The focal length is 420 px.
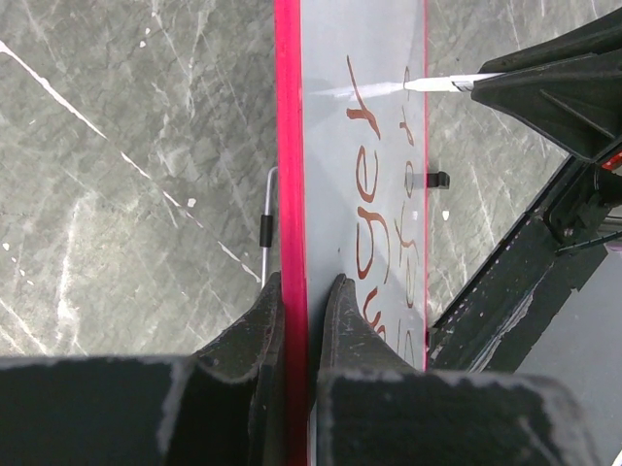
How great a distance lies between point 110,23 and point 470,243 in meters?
0.373

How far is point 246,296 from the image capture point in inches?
14.15

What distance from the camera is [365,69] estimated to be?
18.0 cm

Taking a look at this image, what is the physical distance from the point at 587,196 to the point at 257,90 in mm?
393

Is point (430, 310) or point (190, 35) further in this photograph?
point (430, 310)

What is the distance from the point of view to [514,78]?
0.748ft

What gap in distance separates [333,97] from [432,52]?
0.307 meters

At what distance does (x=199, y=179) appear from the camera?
338mm

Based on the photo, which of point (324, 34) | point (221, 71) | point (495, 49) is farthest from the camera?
point (495, 49)

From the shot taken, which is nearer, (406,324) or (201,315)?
(406,324)

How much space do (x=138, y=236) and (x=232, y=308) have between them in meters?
0.094

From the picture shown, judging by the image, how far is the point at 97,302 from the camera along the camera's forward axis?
1.057ft

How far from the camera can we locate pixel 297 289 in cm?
11.2

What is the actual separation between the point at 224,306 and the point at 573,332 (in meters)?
0.423

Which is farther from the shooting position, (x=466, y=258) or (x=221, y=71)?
(x=466, y=258)

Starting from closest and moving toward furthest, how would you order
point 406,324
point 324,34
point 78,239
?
point 324,34 < point 406,324 < point 78,239

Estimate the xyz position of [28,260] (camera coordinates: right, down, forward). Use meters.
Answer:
(-0.200, 0.020, 0.305)

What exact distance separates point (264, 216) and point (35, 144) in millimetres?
170

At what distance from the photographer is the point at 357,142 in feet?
0.550

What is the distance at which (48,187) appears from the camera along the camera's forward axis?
30.5 centimetres

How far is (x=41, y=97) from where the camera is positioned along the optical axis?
0.298 m

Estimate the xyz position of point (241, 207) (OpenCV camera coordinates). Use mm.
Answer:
(-57, -21, 350)

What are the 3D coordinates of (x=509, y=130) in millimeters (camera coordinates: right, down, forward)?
(212, -109, 436)
